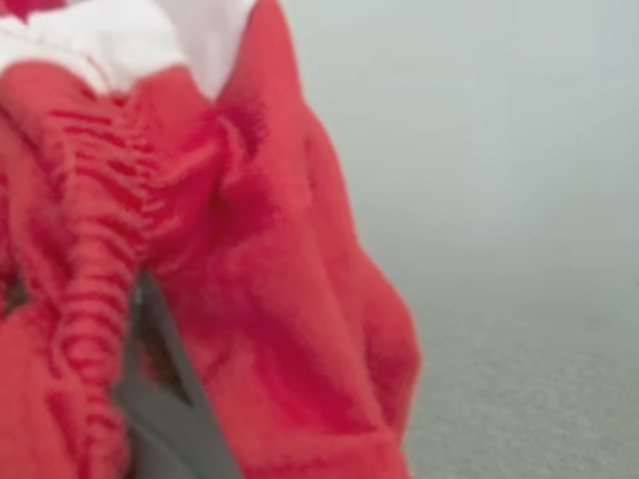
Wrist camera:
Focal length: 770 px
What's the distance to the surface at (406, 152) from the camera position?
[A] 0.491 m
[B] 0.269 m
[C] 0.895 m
[A]

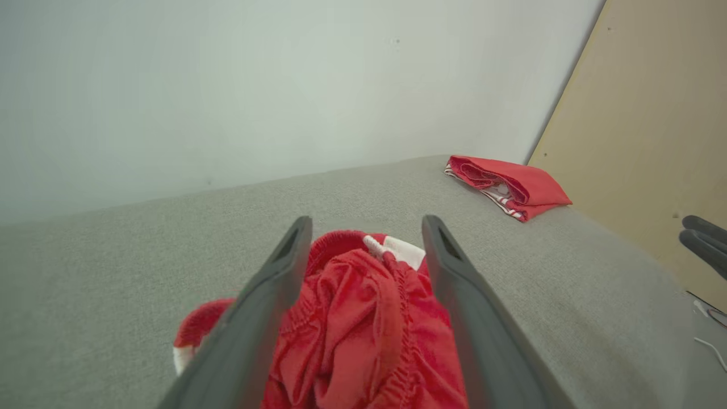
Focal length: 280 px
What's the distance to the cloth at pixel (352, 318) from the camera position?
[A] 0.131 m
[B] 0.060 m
[A]

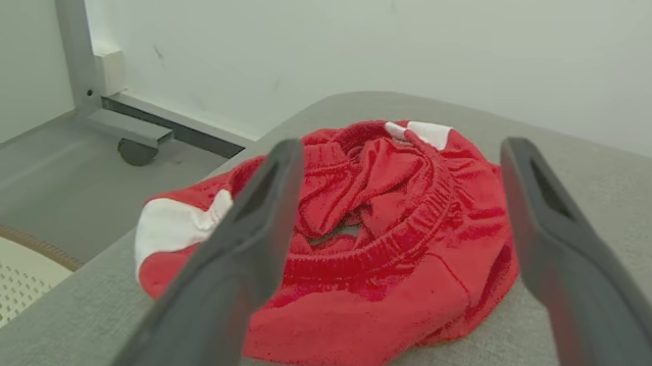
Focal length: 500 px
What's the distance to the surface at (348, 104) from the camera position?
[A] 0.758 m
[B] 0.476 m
[B]

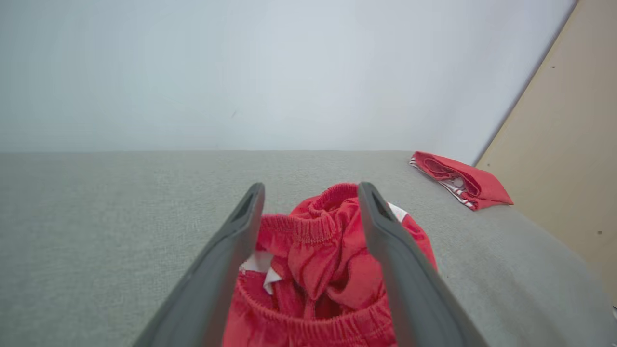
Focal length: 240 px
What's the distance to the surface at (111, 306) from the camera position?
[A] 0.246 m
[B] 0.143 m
[B]

